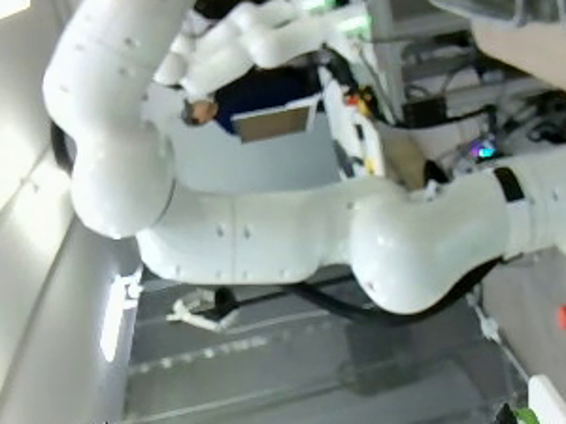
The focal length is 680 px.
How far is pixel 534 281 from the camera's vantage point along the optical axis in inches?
132.70

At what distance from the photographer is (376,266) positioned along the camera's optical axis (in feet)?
2.487

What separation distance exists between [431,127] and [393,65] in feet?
0.969

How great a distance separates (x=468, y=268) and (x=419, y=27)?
1.500m

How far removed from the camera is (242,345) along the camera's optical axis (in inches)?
182.53

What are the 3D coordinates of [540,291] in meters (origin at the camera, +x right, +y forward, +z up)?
(1.311, 3.326, -0.391)

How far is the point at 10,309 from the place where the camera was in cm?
300.3

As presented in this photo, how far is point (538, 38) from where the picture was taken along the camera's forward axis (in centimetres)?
72.0

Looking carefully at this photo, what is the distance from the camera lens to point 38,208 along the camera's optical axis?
12.030 feet

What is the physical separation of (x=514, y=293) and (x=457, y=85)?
1780mm

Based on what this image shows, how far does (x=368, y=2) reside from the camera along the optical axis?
209.9cm

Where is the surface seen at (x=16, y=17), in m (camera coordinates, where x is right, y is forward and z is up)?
(-1.697, 4.071, 1.259)

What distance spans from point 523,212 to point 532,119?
1.963 metres

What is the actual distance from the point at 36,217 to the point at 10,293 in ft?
2.125

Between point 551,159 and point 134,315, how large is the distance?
438.0 centimetres

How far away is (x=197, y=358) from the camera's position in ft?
15.070

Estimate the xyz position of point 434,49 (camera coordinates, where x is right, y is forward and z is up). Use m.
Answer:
(0.531, 2.341, 0.574)

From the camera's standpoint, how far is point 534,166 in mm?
821
